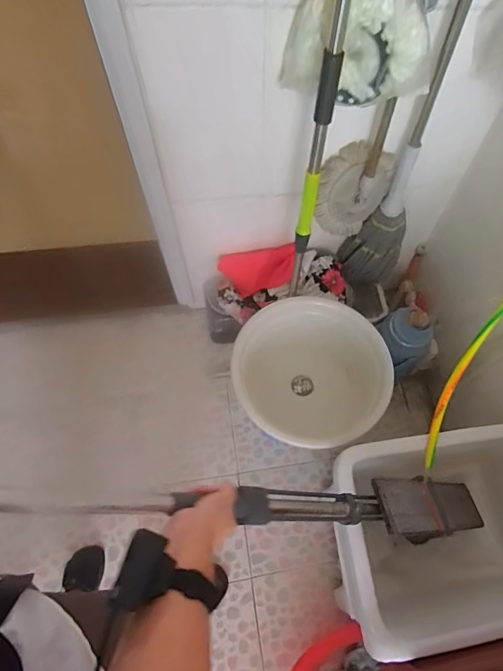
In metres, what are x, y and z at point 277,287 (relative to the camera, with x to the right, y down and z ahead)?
(0.091, -0.140, 1.313)

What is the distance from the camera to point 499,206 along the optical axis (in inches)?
44.30

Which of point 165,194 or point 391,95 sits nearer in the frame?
point 391,95

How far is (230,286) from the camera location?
137.1cm

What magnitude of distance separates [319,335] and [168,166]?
2.124 feet

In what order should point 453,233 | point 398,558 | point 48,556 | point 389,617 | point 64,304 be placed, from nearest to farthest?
point 389,617 → point 398,558 → point 48,556 → point 453,233 → point 64,304

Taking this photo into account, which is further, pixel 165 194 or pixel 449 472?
pixel 165 194

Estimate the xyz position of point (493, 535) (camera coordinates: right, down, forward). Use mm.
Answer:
(640, 527, 975)

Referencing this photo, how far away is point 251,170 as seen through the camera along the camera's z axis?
1.174 m

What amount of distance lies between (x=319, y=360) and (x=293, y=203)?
440 millimetres

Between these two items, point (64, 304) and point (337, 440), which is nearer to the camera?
point (337, 440)

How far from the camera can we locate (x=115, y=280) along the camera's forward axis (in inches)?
68.36

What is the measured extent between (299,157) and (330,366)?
533mm

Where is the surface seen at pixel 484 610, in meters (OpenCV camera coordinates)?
(0.471, 0.552, 0.725)

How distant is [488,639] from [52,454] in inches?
52.00

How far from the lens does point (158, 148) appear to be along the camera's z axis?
49.95 inches

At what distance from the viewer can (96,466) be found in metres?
1.374

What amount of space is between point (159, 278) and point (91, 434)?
2.101 feet

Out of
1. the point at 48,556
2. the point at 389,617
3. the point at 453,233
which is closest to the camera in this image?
the point at 389,617

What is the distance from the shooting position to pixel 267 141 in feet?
3.476

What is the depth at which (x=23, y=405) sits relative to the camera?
1.508 m

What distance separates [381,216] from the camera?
118.0 cm

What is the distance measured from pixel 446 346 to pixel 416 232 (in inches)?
15.45
